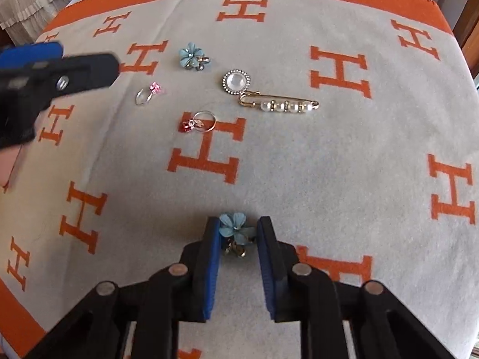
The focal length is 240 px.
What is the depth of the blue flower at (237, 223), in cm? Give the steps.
True span ≈ 1.7 cm
Edge pixels: (237, 212), (237, 243)
Span in pixels = 243 - 212 = 31 px
Depth = focal length × true span / span in pixels = 240 × 1.7 / 31 = 13.2 cm
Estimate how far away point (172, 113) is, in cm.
16.7
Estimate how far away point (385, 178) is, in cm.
12.7
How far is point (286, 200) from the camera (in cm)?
13.3
